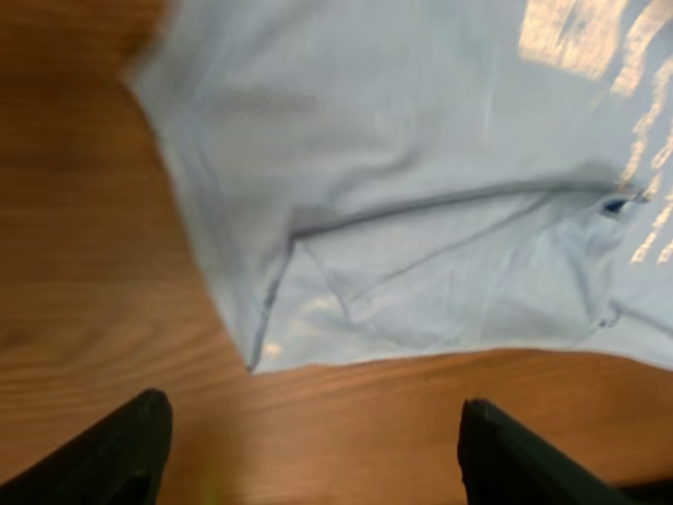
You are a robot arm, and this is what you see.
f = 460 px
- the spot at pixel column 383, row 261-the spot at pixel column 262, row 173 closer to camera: the spot at pixel column 262, row 173
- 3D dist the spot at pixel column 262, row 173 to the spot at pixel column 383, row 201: 2.4 inches
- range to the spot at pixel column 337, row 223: 9.0 inches
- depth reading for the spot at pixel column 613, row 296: 11.9 inches
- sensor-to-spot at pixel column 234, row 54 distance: 7.2 inches
